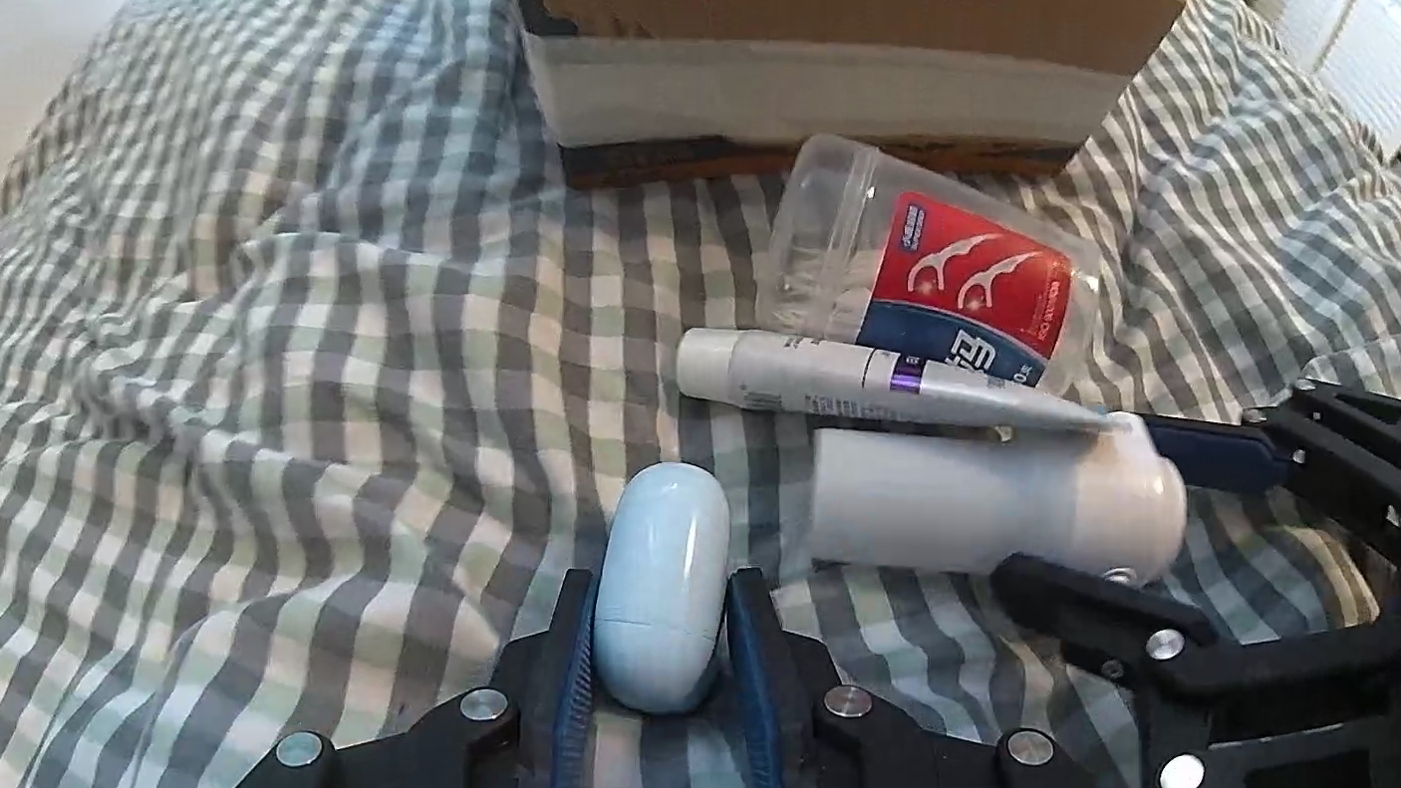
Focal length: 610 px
Operator: Width of the pale blue oval case greater than 10 millimeters? True or false?
Robot: true
Operator: Which object lies further away from the lens, the open cardboard box or the pale blue oval case?
Robot: the open cardboard box
Operator: For this image, determine the depth of the checked bedspread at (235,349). [mm]
Robot: approx. 149 millimeters
Operator: Please compute the straight-line distance between the open cardboard box at (812,1) and the pale blue oval case at (665,579). [mm]
Robot: approx. 143 millimeters
